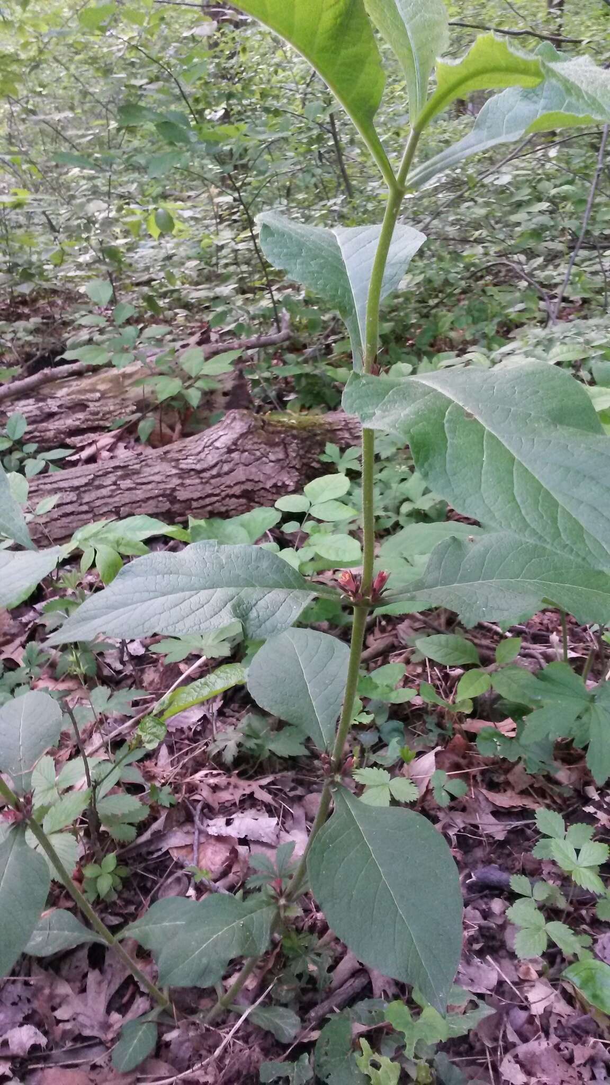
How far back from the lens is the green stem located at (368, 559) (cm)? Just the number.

44.0

